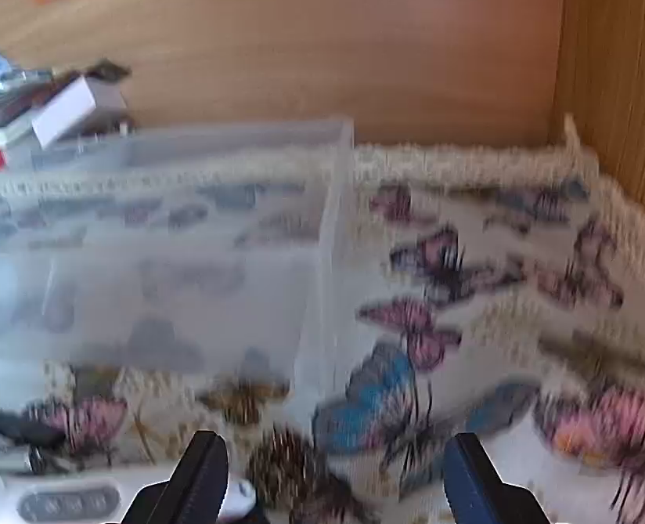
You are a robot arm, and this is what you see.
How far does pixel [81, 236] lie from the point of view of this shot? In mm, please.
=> Around 344 millimeters.
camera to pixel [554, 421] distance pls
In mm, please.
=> Around 165 millimeters.
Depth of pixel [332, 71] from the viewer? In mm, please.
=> Around 436 millimeters.
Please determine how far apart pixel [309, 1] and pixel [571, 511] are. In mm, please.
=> Around 431 millimeters.
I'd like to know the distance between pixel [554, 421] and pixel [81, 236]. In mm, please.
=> Around 341 millimeters.
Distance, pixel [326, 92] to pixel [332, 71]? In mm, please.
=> Around 21 millimeters.
